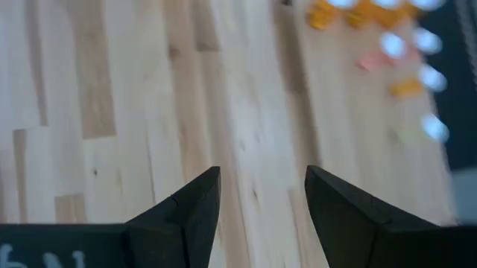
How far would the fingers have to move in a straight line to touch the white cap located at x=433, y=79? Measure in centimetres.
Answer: Something like 32.6 centimetres.
